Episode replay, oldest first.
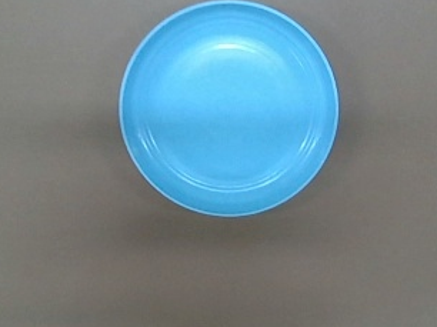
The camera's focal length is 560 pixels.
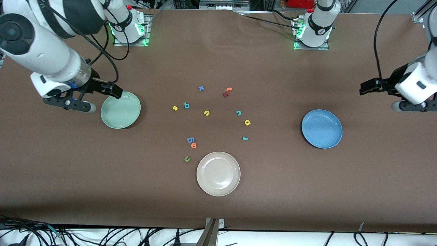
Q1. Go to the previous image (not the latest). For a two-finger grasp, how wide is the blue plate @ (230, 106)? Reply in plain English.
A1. The blue plate @ (230, 106) has a width of 19.8 centimetres.

